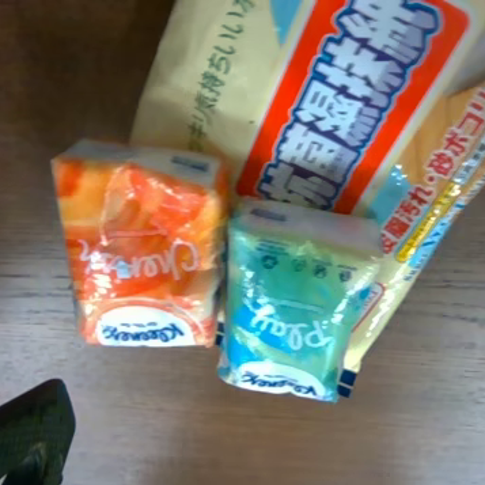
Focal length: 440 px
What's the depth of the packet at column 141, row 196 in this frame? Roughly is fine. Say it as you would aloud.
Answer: Fourteen centimetres.
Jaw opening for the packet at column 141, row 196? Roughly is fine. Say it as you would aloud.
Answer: Five centimetres.
